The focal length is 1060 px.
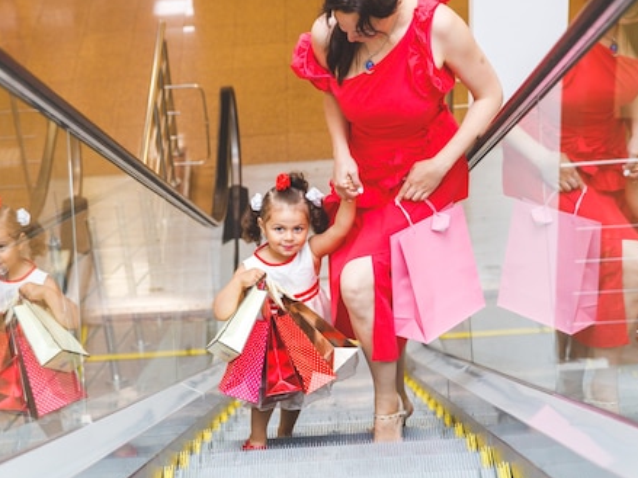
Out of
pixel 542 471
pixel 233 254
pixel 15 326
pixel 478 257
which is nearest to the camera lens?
pixel 542 471

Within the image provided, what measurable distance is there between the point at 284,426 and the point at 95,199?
1.16 metres

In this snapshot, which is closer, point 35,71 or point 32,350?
point 32,350

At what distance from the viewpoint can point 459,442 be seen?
135 inches

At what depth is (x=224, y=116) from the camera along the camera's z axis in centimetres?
751

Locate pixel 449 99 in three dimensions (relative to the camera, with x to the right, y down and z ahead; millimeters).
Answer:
(838, -894, 6816)

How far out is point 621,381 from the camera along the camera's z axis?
9.48 feet

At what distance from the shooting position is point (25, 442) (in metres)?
2.76

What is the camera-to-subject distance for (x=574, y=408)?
2.67 metres

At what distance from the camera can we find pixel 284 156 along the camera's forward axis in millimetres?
9195

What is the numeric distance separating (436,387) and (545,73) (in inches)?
83.5

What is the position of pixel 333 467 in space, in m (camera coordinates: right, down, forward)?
(0.04, 0.65, 3.04)

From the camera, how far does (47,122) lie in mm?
3425

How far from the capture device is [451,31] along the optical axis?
3.20m

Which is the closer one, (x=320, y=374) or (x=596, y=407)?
(x=596, y=407)

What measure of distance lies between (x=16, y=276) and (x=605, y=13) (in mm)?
1818

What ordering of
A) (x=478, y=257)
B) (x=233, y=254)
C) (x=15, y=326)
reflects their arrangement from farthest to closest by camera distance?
(x=233, y=254) → (x=478, y=257) → (x=15, y=326)

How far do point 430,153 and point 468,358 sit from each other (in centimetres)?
171

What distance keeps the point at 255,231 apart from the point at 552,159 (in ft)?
3.61

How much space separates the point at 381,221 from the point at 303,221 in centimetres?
29

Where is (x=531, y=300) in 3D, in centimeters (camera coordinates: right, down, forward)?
(72, 21, 360)

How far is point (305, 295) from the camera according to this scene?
3.75 meters

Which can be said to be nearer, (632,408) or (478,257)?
(632,408)
